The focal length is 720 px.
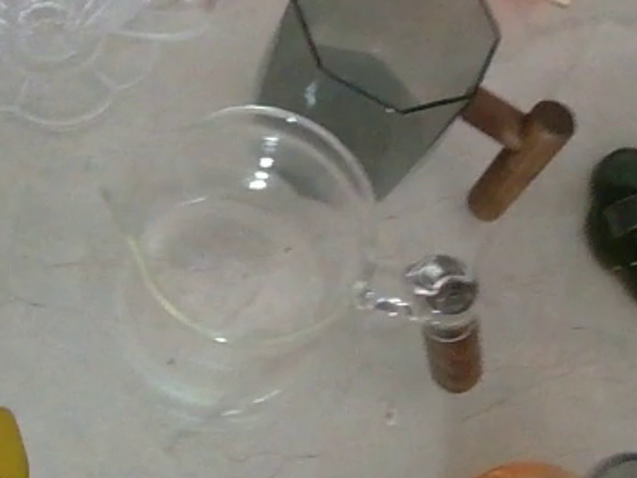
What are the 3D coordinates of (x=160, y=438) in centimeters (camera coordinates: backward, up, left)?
(-30.1, -7.9, 6.2)

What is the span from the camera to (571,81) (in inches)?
15.75

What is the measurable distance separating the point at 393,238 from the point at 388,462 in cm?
10.1

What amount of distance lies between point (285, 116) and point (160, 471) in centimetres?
15.1

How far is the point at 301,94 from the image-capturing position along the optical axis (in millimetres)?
280

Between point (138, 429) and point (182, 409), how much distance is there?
18 millimetres

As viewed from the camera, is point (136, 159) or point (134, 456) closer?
point (134, 456)

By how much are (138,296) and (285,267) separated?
2.53 inches

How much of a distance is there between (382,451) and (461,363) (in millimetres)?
73

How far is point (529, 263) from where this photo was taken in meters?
0.360

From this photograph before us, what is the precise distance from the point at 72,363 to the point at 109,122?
0.107 meters

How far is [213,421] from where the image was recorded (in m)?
0.307

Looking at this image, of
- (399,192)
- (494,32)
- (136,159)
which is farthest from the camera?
(399,192)

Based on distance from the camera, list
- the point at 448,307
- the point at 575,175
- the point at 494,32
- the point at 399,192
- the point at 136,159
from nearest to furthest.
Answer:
the point at 448,307, the point at 494,32, the point at 136,159, the point at 399,192, the point at 575,175

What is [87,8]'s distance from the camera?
347 millimetres

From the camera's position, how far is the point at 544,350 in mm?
348

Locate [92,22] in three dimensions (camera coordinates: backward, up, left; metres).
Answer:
(-0.345, 0.103, 0.107)

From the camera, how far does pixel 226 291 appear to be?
32.4 cm

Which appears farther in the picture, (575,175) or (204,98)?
(575,175)

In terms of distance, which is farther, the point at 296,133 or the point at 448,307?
the point at 296,133

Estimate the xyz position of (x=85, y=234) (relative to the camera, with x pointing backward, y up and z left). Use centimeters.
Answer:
(-31.7, 0.3, 9.9)

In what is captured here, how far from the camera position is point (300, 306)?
329 mm

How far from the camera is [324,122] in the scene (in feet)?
0.938
